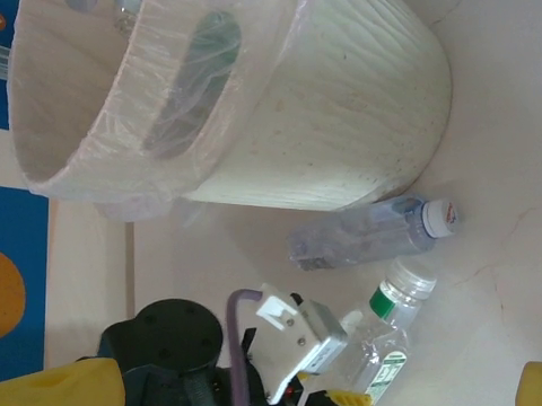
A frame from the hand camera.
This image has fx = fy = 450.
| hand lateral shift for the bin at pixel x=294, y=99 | left 1.6 centimeters |
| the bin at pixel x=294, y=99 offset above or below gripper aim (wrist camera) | up 1.8 centimeters |
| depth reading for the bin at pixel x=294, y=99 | 27.1 centimeters |
